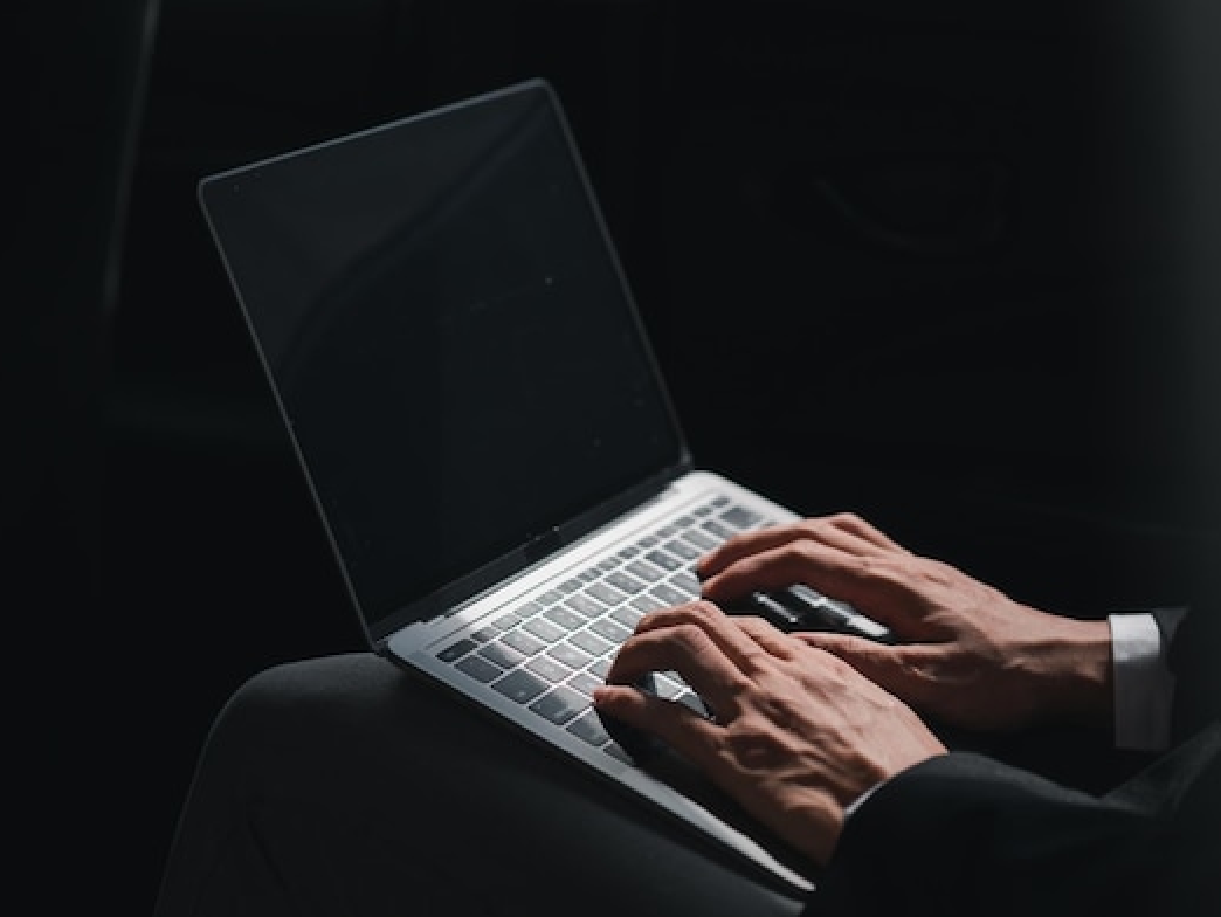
> Where along the depth axis is the white shirt cuff at (1140, 684), counting from the camera?
Options: 2.33 metres | 4.67 metres | 9.34 metres | 1.16 metres
1.16 metres
> the depth at the laptop keyboard at (606, 614)?
Options: 1.21 metres | 0.83 metres
1.21 metres
> From where this photo was taken, how far away is the laptop at (487, 424)?
Options: 12.50 metres | 2.69 metres | 5.79 metres | 1.25 metres
1.25 metres
> In three-dimensional space, how far apart are the white shirt cuff at (1140, 684) and the laptop at (487, 424)?
Options: 0.07 metres | 0.03 metres | 0.30 metres | 0.14 metres
0.30 metres
> The surface at (440, 635) and the surface at (19, 368): which is further from the camera?
Options: the surface at (440, 635) | the surface at (19, 368)
the surface at (19, 368)
> The surface at (19, 368) to the laptop keyboard at (606, 614), how far?
Options: 0.32 metres | 0.49 metres
0.32 metres
